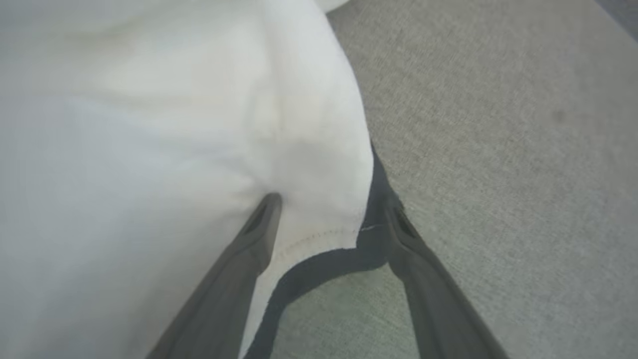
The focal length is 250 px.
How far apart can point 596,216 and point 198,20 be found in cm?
23.1

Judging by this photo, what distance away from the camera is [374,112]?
0.116 m

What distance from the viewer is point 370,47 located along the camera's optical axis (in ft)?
0.388

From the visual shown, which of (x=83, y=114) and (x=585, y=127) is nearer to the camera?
(x=83, y=114)

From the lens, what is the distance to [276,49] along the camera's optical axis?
10.0cm

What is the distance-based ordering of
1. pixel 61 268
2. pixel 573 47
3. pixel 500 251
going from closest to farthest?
pixel 61 268, pixel 500 251, pixel 573 47

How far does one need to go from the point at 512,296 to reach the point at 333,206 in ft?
0.347

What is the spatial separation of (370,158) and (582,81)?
0.155m

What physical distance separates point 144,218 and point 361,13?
133 millimetres

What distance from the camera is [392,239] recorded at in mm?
86

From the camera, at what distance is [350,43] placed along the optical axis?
0.116 meters

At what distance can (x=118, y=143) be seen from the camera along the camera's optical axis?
0.094m

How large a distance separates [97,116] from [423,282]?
13.0cm

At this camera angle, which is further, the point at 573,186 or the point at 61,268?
the point at 573,186

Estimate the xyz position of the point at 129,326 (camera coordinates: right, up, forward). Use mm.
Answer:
(-73, -57, 91)

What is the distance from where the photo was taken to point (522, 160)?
130 millimetres

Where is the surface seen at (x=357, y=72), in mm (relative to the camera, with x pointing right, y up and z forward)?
(17, 50, 116)

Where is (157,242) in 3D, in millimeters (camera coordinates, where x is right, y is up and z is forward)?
(-64, -26, 96)

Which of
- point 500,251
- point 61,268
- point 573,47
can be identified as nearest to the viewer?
point 61,268

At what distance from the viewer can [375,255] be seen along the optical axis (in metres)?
0.110

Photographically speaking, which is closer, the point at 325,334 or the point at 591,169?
the point at 325,334

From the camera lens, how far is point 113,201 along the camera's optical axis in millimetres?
93

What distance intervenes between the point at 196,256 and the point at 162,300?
21mm
